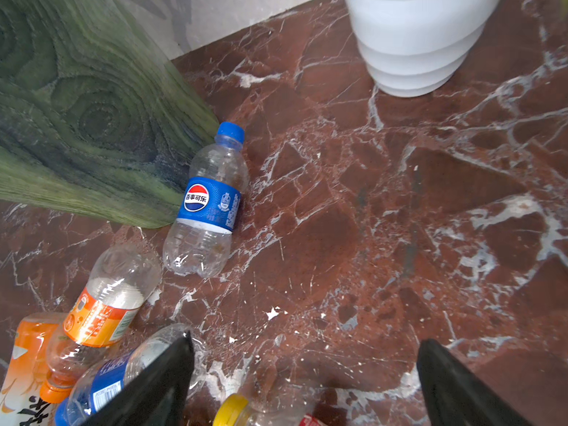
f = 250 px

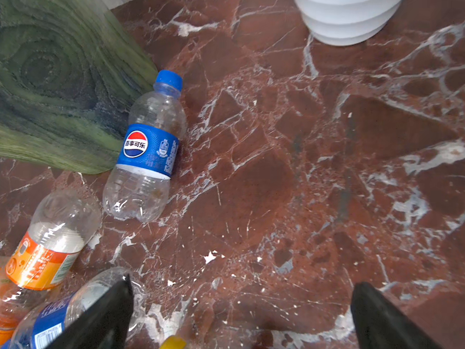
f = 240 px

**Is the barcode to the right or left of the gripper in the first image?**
left

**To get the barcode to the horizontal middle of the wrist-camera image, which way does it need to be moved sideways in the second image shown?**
right

